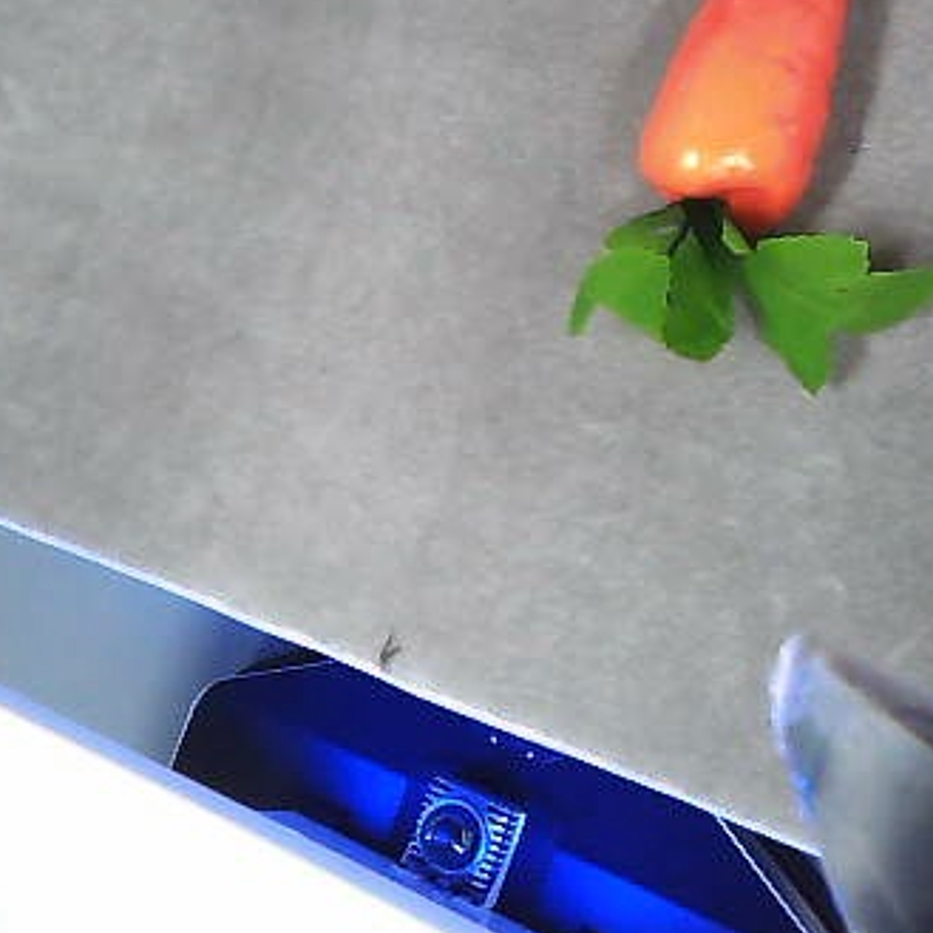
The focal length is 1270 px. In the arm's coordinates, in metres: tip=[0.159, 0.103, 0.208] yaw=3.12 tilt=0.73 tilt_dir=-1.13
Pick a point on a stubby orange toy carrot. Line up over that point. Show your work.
Stubby orange toy carrot: pixel (733, 134)
Going straight down, the gripper lands at: (642, 737)
Error right in the image ≈ 0.033 m
Error up in the image ≈ 0.136 m
Image right, in the arm's axes = (cos(yaw), sin(yaw)) = (cos(3.12), sin(3.12)) = (-1.000, 0.022)
Image up, in the arm's axes = (-sin(yaw), cos(yaw)) = (-0.022, -1.000)
Move = error right * image right + error up * image up = 0.033 * (-1.000, 0.022) + 0.136 * (-0.022, -1.000) = (-0.036, -0.135) m
Target = tip + move = (0.159, 0.103) + (-0.036, -0.135) = (0.123, -0.032) m
Length of the move = sqrt((-0.036)^2 + (-0.135)^2) = 0.140 m
Lined up before the move (within 0.02 m)? 0.140 >= 0.02, so no
